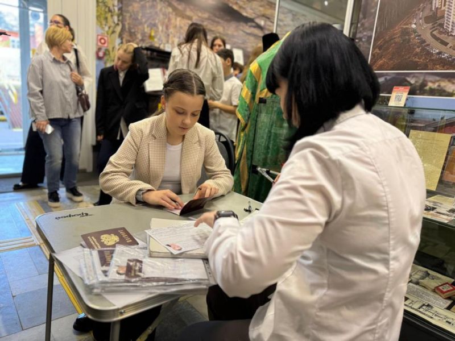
Camera distance of the printed document seen at (181, 237)? Round it. Say it as you would aloud.
Answer:
One hundred thirty-two centimetres.
Need the farther of point (354, 252) and the grey table top seen at (114, 217) from the camera.
Answer:
The grey table top seen at (114, 217).
Depth of point (191, 91) from the viewer? Round it. Say it as you would aloud.
Answer:
One hundred seventy-one centimetres.
camera to point (449, 215) distance pls
Round it. Say it as you would aloud.
Answer:
One hundred sixty-eight centimetres.
